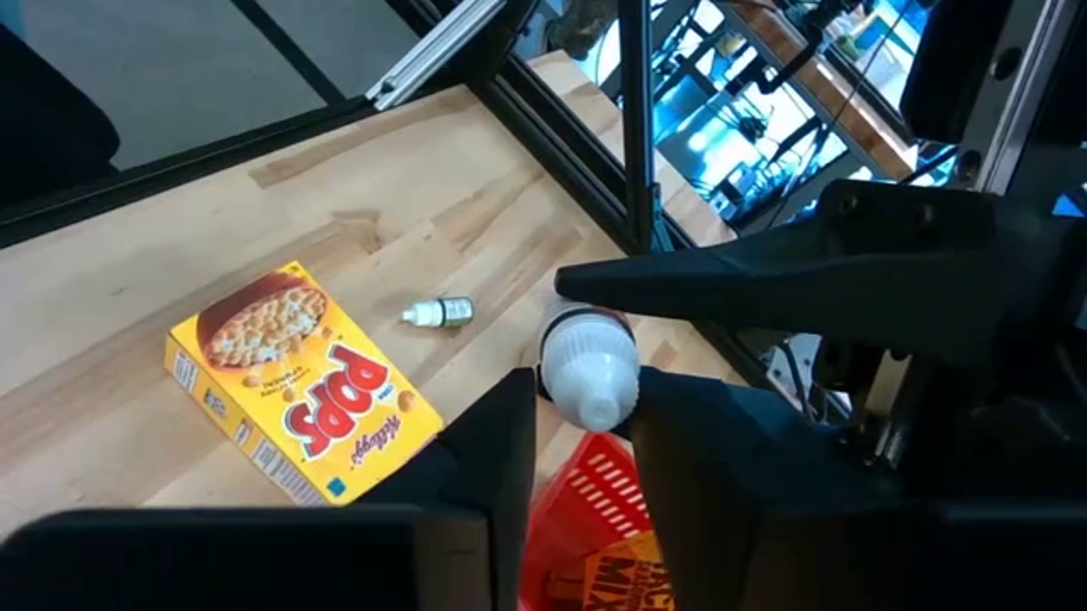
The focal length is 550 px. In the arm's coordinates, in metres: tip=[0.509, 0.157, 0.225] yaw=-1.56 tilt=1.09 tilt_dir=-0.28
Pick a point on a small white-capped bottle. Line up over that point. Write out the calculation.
Small white-capped bottle: pixel (590, 365)
Going straight down, the gripper lands at: (338, 586)
Error right in the image ≈ -0.012 m (measured parallel to the ground, though from here the point appears right of the landing spot)
Error up in the image ≈ -0.005 m (measured parallel to the ground, though from here the point appears above the landing spot)
Image right, in the arm's axes = (cos(yaw), sin(yaw)) = (cos(-1.56), sin(-1.56)) = (0.011, -1.000)
Image up, in the arm's axes = (-sin(yaw), cos(yaw)) = (1.000, 0.011)
Move = error right * image right + error up * image up = -0.012 * (0.011, -1.000) + (-0.005) * (1.000, 0.011) = (-0.005, 0.012) m
Target = tip + move = (0.509, 0.157) + (-0.005, 0.012) = (0.504, 0.169) m
Length of the move = sqrt((-0.005)^2 + 0.012^2) = 0.013 m
Lined up already (within 0.02 m)? 0.013 < 0.02, so yes
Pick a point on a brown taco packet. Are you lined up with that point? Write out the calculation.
Brown taco packet: pixel (598, 586)
Going straight down, the gripper lands at: (338, 586)
Error right in the image ≈ 0.129 m
Error up in the image ≈ 0.007 m
Image right, in the arm's axes = (cos(yaw), sin(yaw)) = (cos(-1.56), sin(-1.56)) = (0.011, -1.000)
Image up, in the arm's axes = (-sin(yaw), cos(yaw)) = (1.000, 0.011)
Move = error right * image right + error up * image up = 0.129 * (0.011, -1.000) + 0.007 * (1.000, 0.011) = (0.008, -0.129) m
Target = tip + move = (0.509, 0.157) + (0.008, -0.129) = (0.517, 0.028) m
Length of the move = sqrt(0.008^2 + (-0.129)^2) = 0.129 m
Lined up (within 0.02 m)? 0.129 >= 0.02, so no
